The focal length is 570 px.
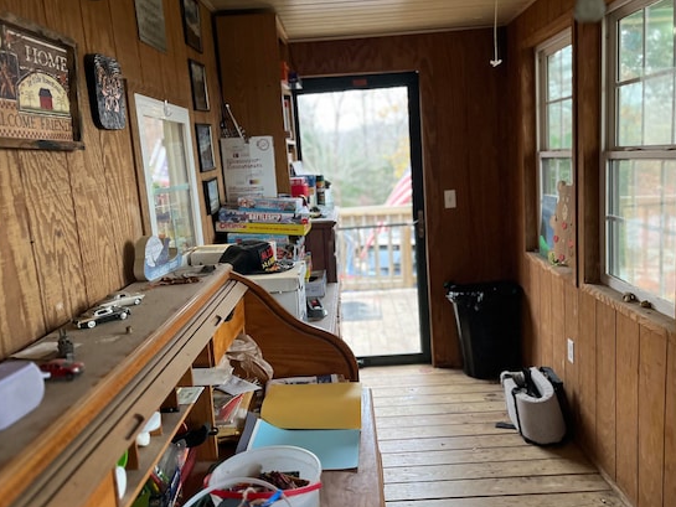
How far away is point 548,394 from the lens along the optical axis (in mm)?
2868

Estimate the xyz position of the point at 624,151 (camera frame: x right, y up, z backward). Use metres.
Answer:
(1.19, 0.42, -2.35)

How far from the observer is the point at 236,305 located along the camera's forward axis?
169 cm

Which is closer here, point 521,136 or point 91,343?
point 91,343

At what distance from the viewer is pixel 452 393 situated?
11.9 feet

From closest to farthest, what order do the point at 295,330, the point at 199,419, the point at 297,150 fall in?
the point at 199,419
the point at 295,330
the point at 297,150

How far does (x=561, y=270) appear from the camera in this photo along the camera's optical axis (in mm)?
2951

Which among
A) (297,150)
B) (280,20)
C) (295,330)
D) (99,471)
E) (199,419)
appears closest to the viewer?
(99,471)

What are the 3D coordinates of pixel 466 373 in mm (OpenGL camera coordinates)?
(889, -829, -3895)

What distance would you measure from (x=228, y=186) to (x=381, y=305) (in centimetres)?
217

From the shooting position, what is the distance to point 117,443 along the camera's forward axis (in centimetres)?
79

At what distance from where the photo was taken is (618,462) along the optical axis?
243cm

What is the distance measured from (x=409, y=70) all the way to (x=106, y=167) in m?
2.74

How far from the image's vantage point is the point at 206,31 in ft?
8.92

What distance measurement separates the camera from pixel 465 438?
9.92 ft

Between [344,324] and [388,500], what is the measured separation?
6.98ft

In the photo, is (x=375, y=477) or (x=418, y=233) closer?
(x=375, y=477)

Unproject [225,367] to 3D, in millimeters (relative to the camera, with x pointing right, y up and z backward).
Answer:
(-313, -316, -1572)

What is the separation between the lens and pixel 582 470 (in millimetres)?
2644

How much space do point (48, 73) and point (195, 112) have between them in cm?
123

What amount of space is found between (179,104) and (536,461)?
90.8 inches

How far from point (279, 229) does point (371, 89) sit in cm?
176
